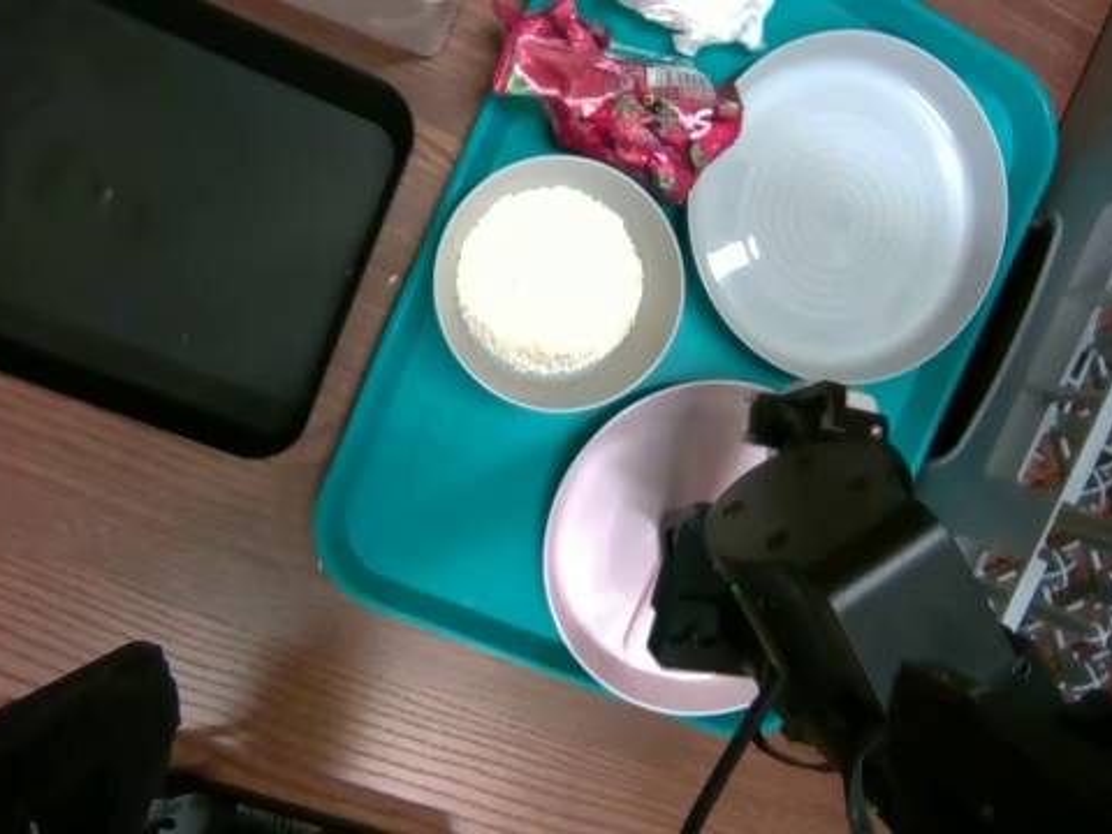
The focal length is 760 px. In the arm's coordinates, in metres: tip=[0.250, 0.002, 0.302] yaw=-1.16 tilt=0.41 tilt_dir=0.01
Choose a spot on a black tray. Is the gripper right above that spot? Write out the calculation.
Black tray: at (96, 172)
Going straight down, the gripper lands at: (431, 434)
Error right in the image ≈ -0.163 m
Error up in the image ≈ 0.129 m
Image right, in the arm's axes = (cos(yaw), sin(yaw)) = (cos(-1.16), sin(-1.16)) = (0.399, -0.917)
Image up, in the arm's axes = (-sin(yaw), cos(yaw)) = (0.917, 0.399)
Move = error right × image right + error up × image up = -0.163 × (0.399, -0.917) + 0.129 × (0.917, 0.399) = (0.053, 0.201) m
Goal = tip + move = (0.250, 0.002) + (0.053, 0.201) = (0.303, 0.203) m
Length of the move = √(0.053² + 0.201²) = 0.208 m
Lined up (within 0.02 m)? 0.208 ≥ 0.02, so no
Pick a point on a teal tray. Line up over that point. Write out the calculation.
Teal tray: at (450, 459)
Going straight down, the gripper lands at: (431, 434)
Error right in the image ≈ 0.010 m
Error up in the image ≈ -0.014 m
Image right, in the arm's axes = (cos(yaw), sin(yaw)) = (cos(-1.16), sin(-1.16)) = (0.399, -0.917)
Image up, in the arm's axes = (-sin(yaw), cos(yaw)) = (0.917, 0.399)
Move = error right × image right + error up × image up = 0.010 × (0.399, -0.917) + (-0.014) × (0.917, 0.399) = (-0.009, -0.015) m
Goal = tip + move = (0.250, 0.002) + (-0.009, -0.015) = (0.241, -0.013) m
Length of the move = √((-0.009)² + (-0.015)²) = 0.017 m
Lined up before moving (within 0.02 m)? 0.017 < 0.02, so yes
